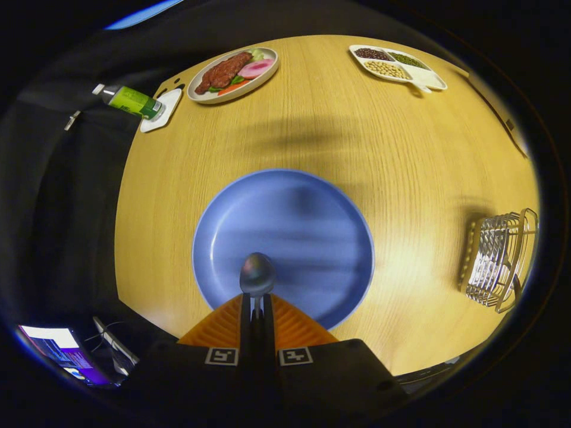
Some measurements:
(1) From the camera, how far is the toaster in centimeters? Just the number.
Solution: toaster not found
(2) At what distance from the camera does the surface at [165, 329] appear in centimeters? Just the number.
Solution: 26.5
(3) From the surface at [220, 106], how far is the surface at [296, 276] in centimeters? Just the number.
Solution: 34.9
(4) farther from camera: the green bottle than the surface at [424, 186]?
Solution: yes
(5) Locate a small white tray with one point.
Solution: [166, 113]
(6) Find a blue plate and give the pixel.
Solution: [231, 225]
